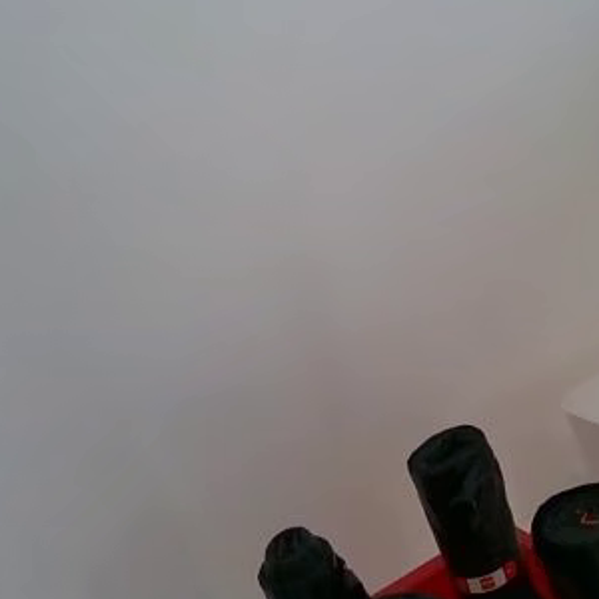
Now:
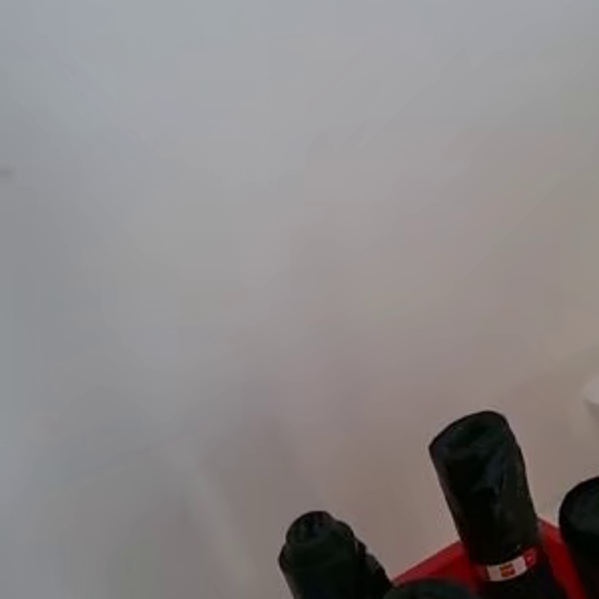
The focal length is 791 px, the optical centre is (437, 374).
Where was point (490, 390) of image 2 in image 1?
[469, 400]
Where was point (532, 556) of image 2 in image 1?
[511, 568]
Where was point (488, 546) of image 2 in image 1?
[468, 559]
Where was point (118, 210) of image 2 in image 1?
[96, 230]
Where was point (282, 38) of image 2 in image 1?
[258, 58]
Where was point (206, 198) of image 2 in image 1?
[184, 217]
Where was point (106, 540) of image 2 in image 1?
[87, 558]
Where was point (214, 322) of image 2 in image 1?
[193, 339]
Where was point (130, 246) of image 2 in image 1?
[108, 265]
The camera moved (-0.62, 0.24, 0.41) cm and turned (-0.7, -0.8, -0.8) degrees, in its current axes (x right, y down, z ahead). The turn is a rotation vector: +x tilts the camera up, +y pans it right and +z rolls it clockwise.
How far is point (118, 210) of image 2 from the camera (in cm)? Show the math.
Match in image 1: (96, 230)
Lens distortion: small
With the camera's turn undone = (96, 230) rotated by (0.7, 0.8, 0.8) degrees = (110, 216)
Disparity in x = 110 − 118 = -8 px, too small to triangulate
Estimated depth ≈ 44.2 cm
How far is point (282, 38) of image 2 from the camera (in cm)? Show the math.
Match in image 1: (258, 58)
Lens distortion: small
With the camera's turn undone = (258, 58) rotated by (0.7, 0.8, 0.8) degrees = (273, 45)
Disparity in x = 273 − 282 = -9 px, too small to triangulate
Estimated depth ≈ 46.7 cm
